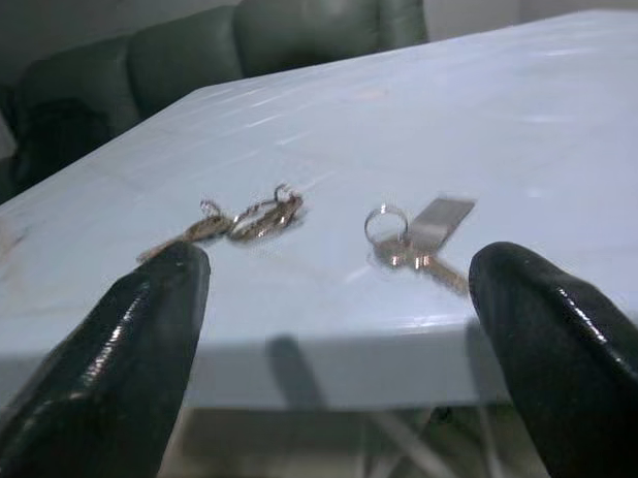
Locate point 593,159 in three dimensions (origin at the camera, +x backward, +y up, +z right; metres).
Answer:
(-0.209, 0.040, 0.136)

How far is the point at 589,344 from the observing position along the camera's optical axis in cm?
6.4

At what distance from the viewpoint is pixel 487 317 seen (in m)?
0.095

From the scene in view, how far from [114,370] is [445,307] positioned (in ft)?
0.370

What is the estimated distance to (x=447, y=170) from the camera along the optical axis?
0.237 m

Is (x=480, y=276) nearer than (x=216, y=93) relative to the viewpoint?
Yes

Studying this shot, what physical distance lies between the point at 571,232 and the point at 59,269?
0.873 ft

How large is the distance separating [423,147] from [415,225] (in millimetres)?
105

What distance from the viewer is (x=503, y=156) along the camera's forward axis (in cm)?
23.7

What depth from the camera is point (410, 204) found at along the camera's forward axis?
0.213 m

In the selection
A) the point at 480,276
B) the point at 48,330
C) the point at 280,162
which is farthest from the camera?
the point at 280,162

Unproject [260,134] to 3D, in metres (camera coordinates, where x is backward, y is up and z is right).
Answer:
(-0.414, 0.103, -0.058)

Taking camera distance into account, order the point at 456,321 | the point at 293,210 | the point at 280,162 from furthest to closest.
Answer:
the point at 280,162 > the point at 293,210 > the point at 456,321

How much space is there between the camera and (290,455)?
2.875ft

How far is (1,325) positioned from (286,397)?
152mm

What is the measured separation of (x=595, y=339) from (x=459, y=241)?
11.6 cm

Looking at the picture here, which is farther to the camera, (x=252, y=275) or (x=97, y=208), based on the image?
(x=97, y=208)

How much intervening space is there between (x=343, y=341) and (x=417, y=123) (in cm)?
23.3

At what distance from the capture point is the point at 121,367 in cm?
6.0

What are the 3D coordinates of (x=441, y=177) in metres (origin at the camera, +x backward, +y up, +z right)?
(-0.232, 0.034, 0.067)

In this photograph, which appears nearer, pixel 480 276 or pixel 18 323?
pixel 480 276

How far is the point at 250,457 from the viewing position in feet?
2.920

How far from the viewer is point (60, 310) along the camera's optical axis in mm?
206
